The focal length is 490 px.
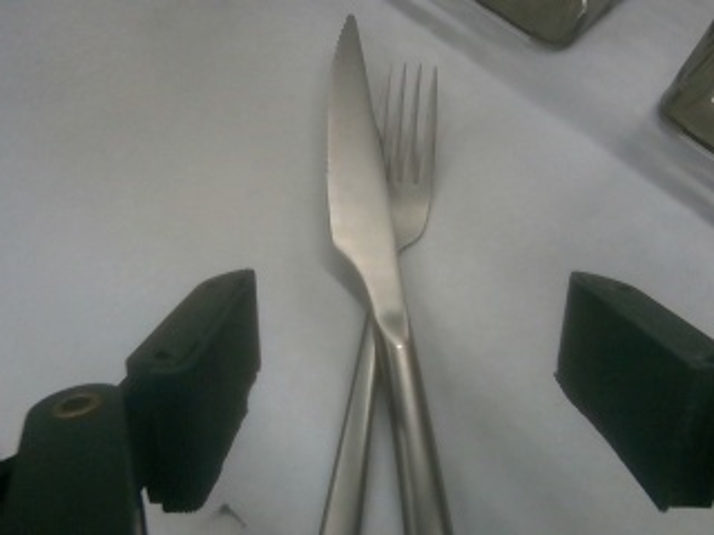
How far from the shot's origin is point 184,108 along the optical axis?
20.1 centimetres

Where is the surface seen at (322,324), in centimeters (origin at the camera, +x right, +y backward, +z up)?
(-1.1, -16.1, -1.9)

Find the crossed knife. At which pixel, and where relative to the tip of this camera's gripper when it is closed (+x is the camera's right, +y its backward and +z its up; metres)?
(367, 224), offset (-0.007, -0.045, 0.021)

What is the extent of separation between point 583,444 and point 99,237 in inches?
7.00

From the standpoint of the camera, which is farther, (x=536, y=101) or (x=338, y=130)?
(x=536, y=101)

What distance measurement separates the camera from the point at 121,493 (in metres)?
0.050

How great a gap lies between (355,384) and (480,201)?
0.078 meters

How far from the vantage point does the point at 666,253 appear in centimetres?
16.0

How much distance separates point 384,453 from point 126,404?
0.094 metres

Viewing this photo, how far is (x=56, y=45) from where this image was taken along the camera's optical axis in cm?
22.1

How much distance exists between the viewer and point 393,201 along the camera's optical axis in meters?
0.175

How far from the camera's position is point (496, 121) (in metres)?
0.186

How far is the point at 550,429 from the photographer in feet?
0.467

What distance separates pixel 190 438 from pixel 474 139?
0.498ft

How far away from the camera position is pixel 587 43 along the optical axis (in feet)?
0.644

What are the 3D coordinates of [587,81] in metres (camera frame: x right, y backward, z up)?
(0.091, -0.189, 0.074)

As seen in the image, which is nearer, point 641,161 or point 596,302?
point 596,302
